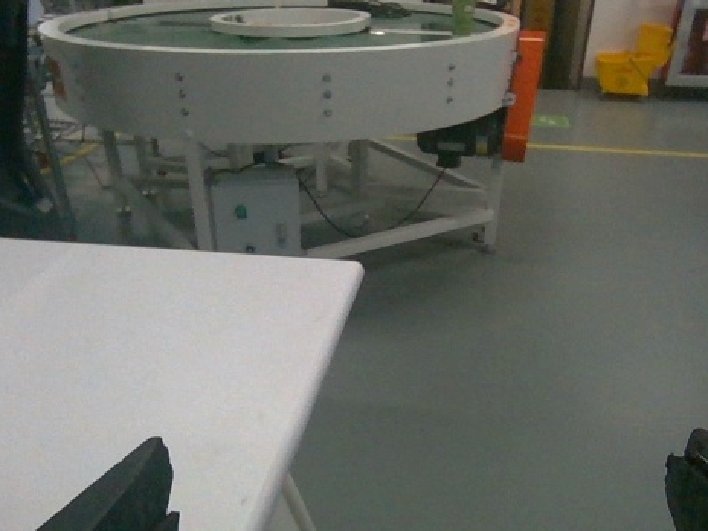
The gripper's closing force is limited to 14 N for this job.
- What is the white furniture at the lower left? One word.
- Table
- Compare the depth of the spot at pixel (258, 189) and the white table located at (72, 368); which is closer to the camera?
- The white table located at (72, 368).
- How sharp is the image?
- Slightly blurry and grainy
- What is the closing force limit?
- The closing force is limited to 14 N.
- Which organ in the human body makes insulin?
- The pancreas
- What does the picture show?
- An indoor work area with a plain white tabletop in front, a large round white machine on a metal frame behind it, and a yellow bucket-like item in the far background on a grey floor.
